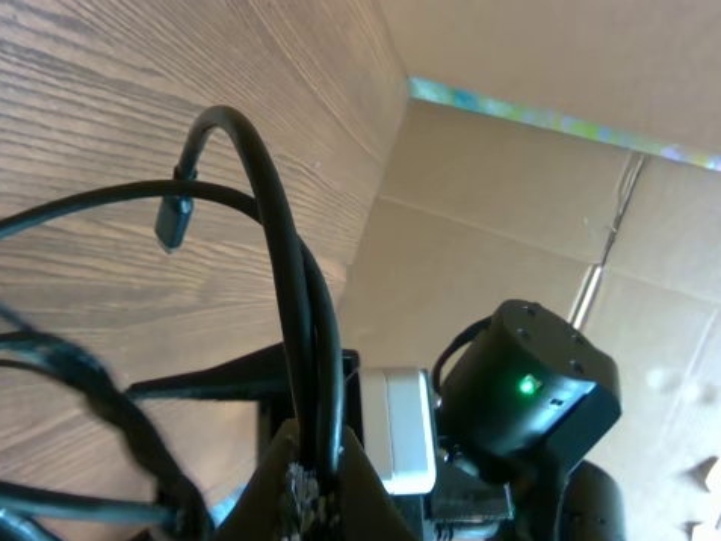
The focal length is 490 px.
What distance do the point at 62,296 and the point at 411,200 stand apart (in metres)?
0.759

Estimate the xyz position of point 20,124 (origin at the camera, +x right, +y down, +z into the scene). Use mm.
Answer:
(-200, -86, 272)

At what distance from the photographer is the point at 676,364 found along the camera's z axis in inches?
34.80

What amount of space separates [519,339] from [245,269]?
1.405ft

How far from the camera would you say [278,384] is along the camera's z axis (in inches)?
8.59

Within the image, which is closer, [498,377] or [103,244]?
[498,377]

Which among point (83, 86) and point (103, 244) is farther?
point (103, 244)

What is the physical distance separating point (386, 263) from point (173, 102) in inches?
26.69

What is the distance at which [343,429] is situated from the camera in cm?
8.5

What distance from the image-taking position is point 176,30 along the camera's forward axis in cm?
36.3

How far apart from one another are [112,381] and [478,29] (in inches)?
25.41

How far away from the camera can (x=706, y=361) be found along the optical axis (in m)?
0.873

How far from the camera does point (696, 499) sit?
0.864 meters

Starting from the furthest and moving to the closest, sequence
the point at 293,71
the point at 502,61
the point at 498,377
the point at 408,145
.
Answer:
the point at 408,145
the point at 502,61
the point at 293,71
the point at 498,377

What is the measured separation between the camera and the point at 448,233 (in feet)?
3.255

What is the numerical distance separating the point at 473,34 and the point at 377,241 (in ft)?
1.438

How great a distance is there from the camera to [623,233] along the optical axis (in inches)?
36.00

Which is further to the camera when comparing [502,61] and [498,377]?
[502,61]

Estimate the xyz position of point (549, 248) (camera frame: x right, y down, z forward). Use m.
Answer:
(0.351, -0.041, 0.945)

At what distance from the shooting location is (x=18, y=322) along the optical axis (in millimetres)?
316

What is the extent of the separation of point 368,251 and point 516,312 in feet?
2.576

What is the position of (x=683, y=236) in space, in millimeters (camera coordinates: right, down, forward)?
(560, -59, 891)

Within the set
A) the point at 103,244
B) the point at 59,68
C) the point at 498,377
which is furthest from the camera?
the point at 103,244
